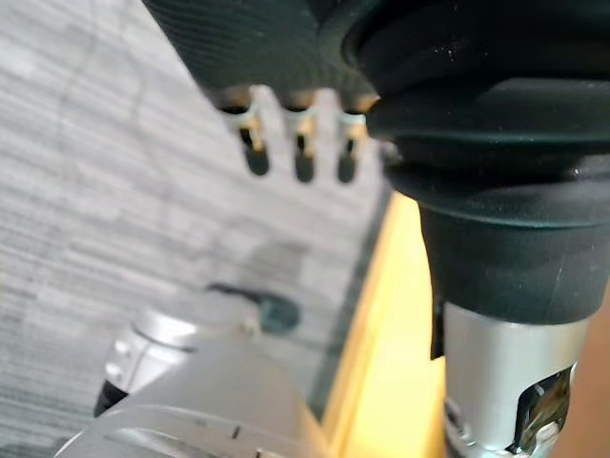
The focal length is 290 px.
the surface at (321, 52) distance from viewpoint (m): 0.076
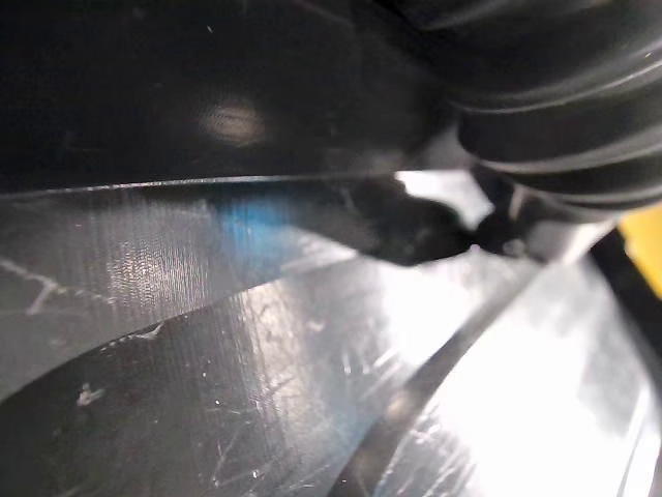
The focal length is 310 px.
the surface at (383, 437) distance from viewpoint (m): 0.108
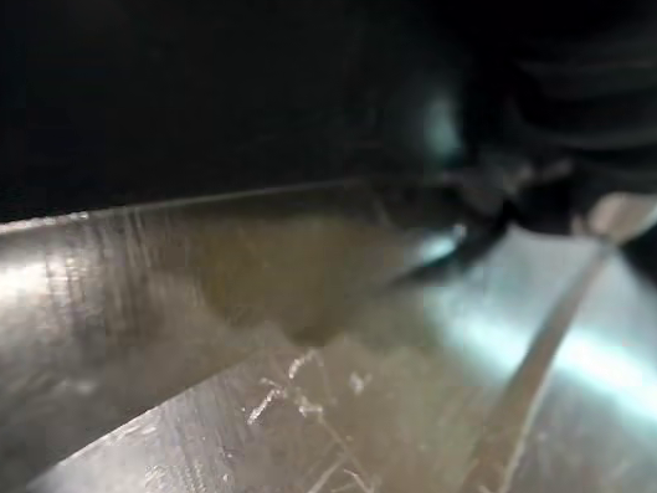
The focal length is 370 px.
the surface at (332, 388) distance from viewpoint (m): 0.077
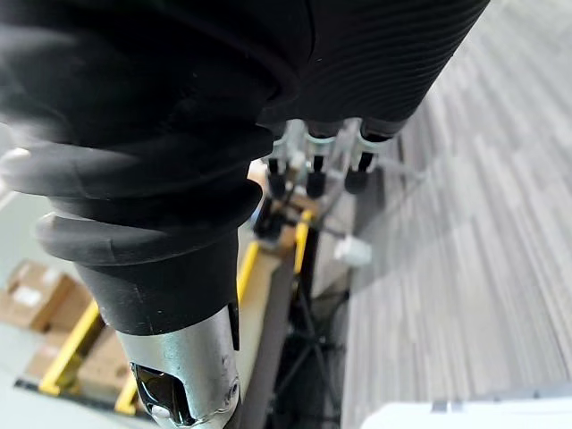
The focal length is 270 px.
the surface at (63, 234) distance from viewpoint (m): 0.053
